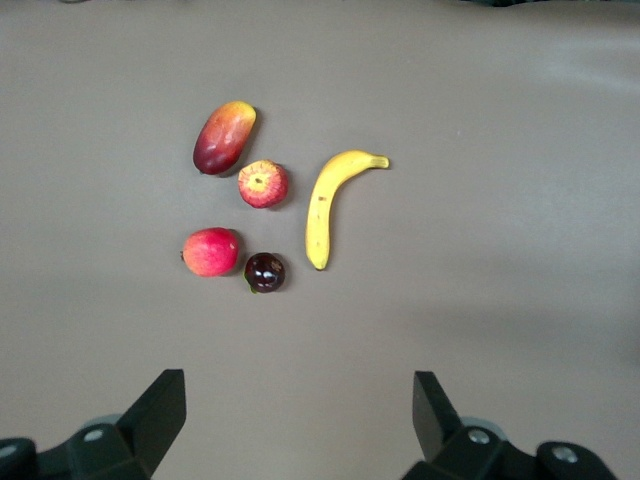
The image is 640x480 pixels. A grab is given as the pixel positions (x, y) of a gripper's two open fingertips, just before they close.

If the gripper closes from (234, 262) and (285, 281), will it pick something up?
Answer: No

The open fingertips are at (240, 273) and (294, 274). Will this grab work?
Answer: Yes

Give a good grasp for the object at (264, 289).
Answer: [[256, 247], [278, 295]]

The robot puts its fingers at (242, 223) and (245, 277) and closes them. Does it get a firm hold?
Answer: No

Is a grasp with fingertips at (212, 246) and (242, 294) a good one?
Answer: No

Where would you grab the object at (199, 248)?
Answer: [[206, 223], [217, 281]]

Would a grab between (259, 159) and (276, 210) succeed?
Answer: Yes

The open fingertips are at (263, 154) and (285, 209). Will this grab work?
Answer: Yes

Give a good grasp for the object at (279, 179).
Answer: [[256, 214], [275, 156]]

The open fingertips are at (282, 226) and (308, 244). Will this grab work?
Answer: No

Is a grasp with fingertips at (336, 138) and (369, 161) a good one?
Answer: No

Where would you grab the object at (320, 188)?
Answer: [[308, 188], [340, 208]]

